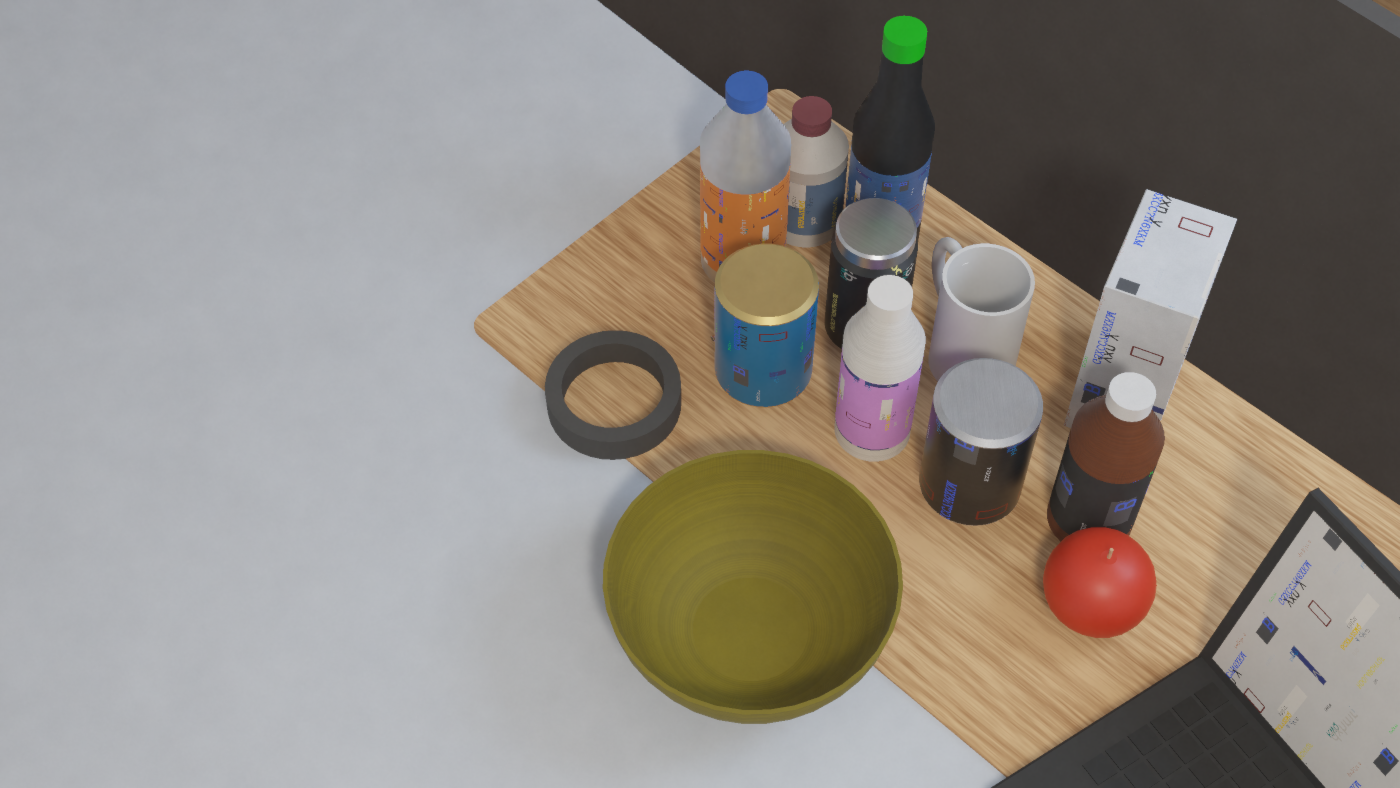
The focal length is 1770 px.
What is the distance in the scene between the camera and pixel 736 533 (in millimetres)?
1240

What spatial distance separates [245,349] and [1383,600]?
32.75 inches

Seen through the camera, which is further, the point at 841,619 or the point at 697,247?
the point at 697,247

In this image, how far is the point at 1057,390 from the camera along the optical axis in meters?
1.331

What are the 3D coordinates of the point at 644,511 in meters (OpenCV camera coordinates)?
(-0.038, 0.080, 1.198)

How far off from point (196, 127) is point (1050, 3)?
78.5cm

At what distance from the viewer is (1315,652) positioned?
109.4cm

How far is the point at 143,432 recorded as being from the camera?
131.7 cm

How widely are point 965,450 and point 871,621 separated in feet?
0.429

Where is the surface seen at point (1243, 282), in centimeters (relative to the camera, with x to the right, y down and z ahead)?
(51.7, -10.6, 168.1)

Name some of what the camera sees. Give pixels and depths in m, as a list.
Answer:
- box [1153, 298]: 1.167 m
- jar [866, 256]: 1.252 m

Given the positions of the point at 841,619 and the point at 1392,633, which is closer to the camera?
the point at 1392,633

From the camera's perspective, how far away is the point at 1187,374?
4.391 feet

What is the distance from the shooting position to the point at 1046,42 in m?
1.696

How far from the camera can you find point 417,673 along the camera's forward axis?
1.203 m

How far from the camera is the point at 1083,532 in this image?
3.912 feet

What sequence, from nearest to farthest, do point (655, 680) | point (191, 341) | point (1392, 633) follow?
point (1392, 633) < point (655, 680) < point (191, 341)

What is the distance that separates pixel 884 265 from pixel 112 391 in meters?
0.589
